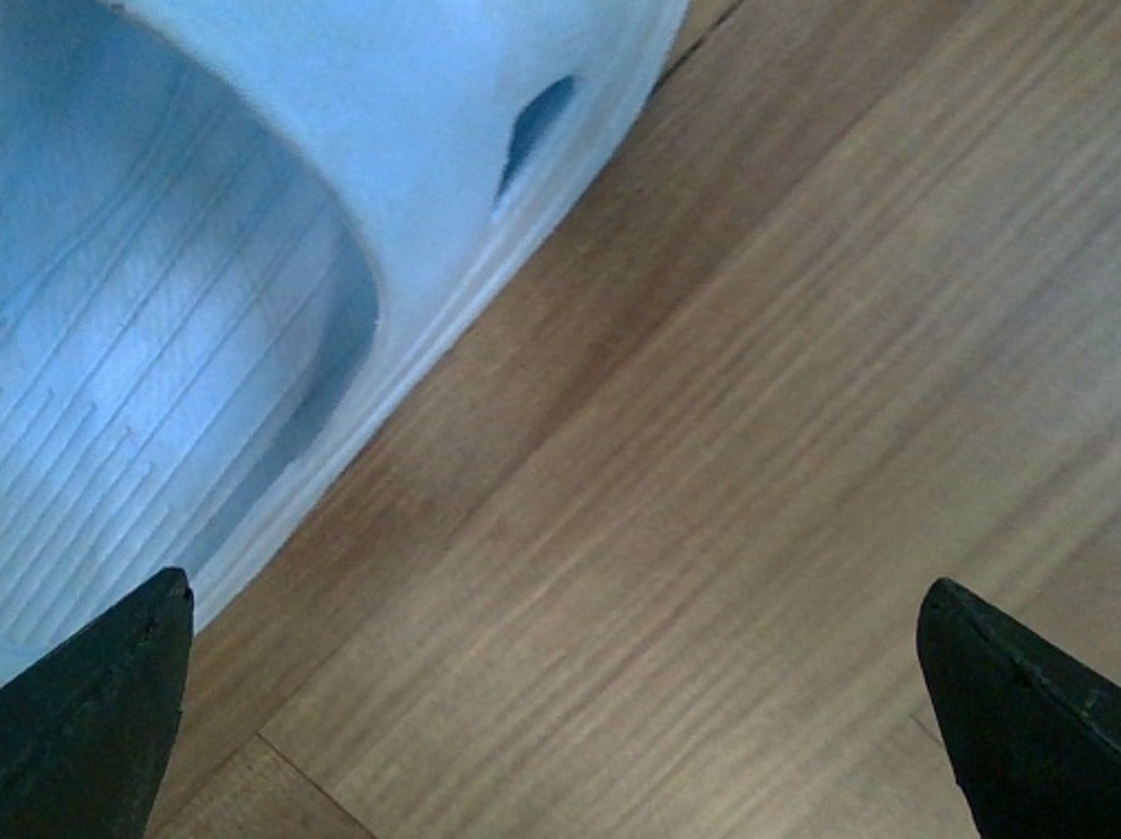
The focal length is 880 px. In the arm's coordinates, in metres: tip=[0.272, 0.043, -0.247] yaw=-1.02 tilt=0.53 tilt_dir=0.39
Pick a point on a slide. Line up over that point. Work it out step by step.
Slide: pixel (267, 197)
Where the gripper would land: (480, 506)
Gap right in the image ~ -0.045 m
Gap up in the image ~ 0.063 m
Image right, in the arm's axes = (cos(yaw), sin(yaw)) = (cos(-1.02), sin(-1.02)) = (0.523, -0.852)
Image up, in the arm's axes = (-sin(yaw), cos(yaw)) = (0.852, 0.523)
Move = gap right * image right + gap up * image up = -0.045 * (0.523, -0.852) + 0.063 * (0.852, 0.523) = (0.030, 0.071) m
Target = tip + move = (0.272, 0.043) + (0.030, 0.071) = (0.302, 0.114) m
Length of the move = sqrt(0.030**2 + 0.071**2) = 0.077 m
Lined up already (within 0.02 m)? 0.077 >= 0.02, so no
